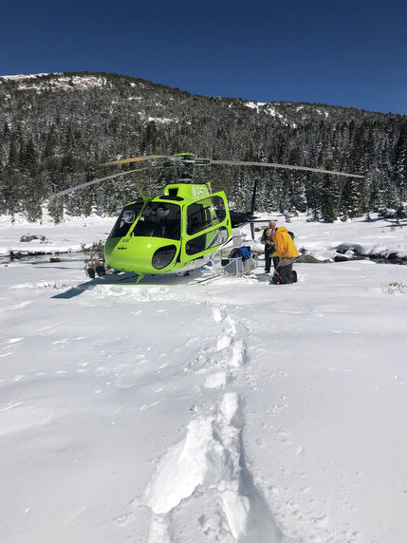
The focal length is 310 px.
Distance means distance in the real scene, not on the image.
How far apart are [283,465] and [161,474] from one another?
741 millimetres

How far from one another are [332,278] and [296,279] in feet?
3.11

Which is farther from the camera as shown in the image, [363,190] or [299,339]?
[363,190]

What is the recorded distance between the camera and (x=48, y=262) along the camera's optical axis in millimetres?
16803

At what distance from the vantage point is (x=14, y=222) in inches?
1693

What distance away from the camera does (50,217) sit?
48031 mm

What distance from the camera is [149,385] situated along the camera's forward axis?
9.80 ft

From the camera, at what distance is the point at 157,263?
706 centimetres

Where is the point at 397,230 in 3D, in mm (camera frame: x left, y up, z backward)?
(-16332, 3488, -26502)

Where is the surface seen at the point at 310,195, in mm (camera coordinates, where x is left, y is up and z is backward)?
(-20102, 14332, -58714)

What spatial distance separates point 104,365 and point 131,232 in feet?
13.9

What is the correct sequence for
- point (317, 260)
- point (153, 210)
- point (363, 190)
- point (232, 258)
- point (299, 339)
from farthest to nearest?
point (363, 190), point (317, 260), point (232, 258), point (153, 210), point (299, 339)

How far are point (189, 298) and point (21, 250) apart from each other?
2069cm

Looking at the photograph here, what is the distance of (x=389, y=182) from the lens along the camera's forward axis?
4324 cm

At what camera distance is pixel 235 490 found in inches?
71.3

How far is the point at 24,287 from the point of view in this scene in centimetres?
779

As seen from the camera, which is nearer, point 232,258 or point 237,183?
point 232,258

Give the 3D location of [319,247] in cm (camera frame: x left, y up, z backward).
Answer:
(-794, 166, -2148)

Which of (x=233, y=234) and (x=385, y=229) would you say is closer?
(x=233, y=234)

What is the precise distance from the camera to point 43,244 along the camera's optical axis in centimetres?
2516

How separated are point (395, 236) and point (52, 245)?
26.1 meters

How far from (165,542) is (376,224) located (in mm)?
36090

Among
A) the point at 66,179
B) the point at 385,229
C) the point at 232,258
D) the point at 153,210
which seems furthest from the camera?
the point at 66,179
